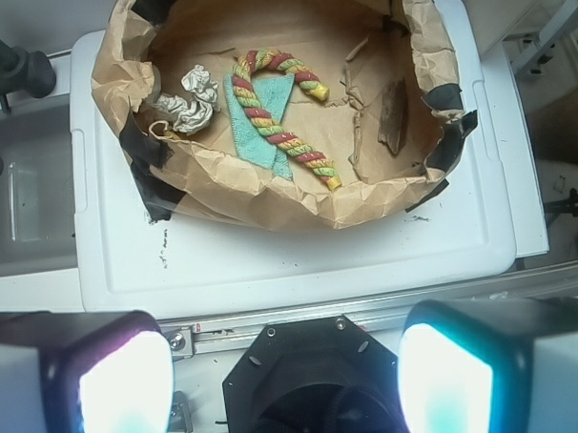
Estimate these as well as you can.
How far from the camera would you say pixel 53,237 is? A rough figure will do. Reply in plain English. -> Measured from the camera, pixel 53,237 is 29 centimeters away.
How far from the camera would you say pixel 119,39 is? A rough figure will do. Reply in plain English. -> Measured from the camera, pixel 119,39 is 20 centimeters away.
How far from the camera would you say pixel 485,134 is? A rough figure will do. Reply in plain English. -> Measured from the camera, pixel 485,134 is 31 centimeters away.
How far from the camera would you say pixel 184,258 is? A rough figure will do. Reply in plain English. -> Measured from the camera, pixel 184,258 is 29 centimeters away.
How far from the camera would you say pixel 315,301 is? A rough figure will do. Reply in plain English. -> Measured from the camera, pixel 315,301 is 29 centimeters away.
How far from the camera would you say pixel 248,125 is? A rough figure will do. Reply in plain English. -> Measured from the camera, pixel 248,125 is 29 centimeters away.
